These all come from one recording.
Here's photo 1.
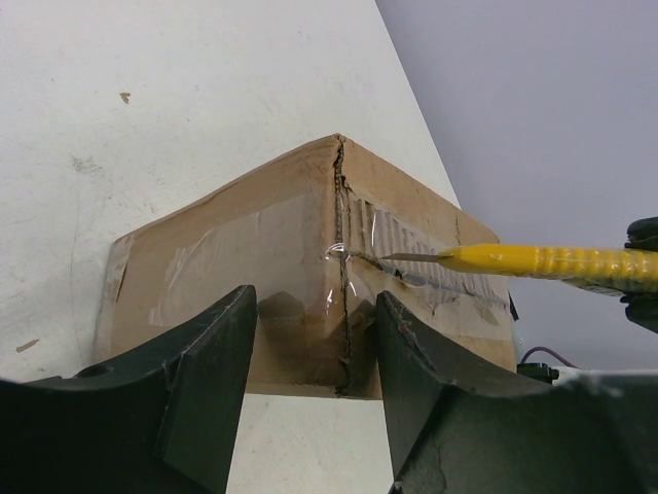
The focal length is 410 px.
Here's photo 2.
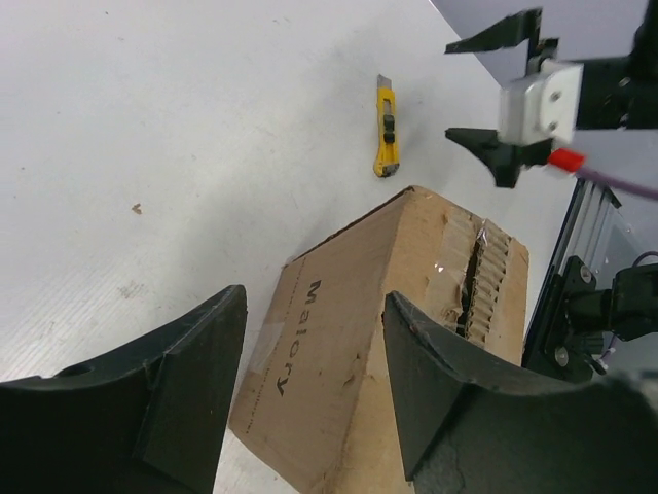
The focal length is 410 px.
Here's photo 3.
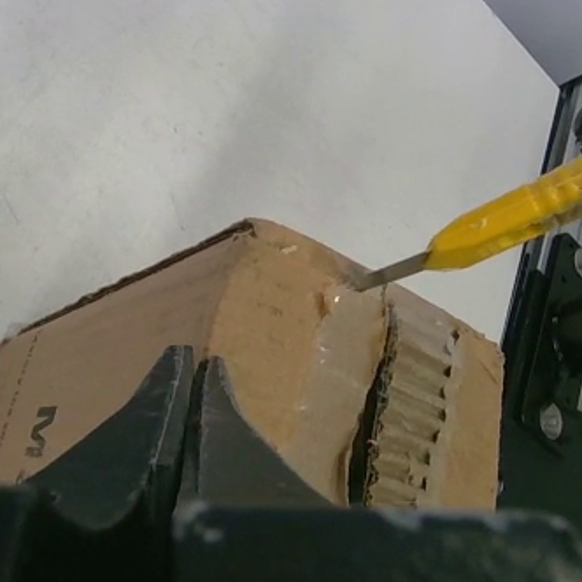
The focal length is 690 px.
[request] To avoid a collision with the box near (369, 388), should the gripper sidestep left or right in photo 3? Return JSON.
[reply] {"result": "left"}
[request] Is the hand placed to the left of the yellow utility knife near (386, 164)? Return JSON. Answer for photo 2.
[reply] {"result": true}
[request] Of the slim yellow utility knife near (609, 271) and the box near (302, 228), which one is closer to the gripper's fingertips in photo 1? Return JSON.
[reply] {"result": "box"}
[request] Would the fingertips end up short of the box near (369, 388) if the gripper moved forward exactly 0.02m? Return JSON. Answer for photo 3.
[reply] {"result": false}
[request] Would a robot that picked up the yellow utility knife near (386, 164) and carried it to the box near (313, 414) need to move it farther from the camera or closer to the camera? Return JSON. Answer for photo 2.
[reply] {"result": "closer"}
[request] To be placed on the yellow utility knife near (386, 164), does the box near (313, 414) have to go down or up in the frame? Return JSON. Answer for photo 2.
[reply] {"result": "up"}
